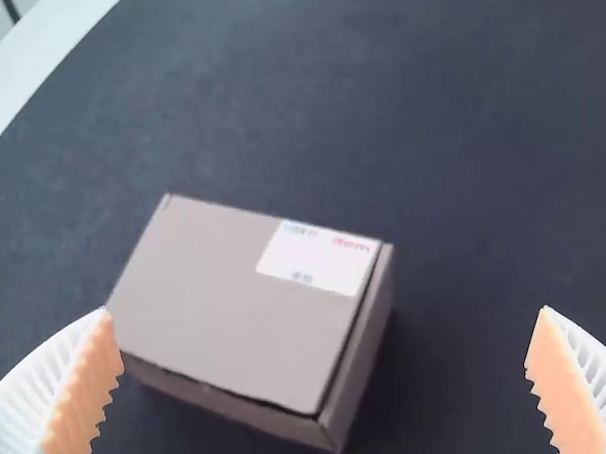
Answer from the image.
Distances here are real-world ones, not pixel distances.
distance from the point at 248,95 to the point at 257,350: 35.4 centimeters
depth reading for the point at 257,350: 32.8 centimeters
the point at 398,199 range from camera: 49.6 centimeters
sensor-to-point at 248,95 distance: 60.5 centimeters
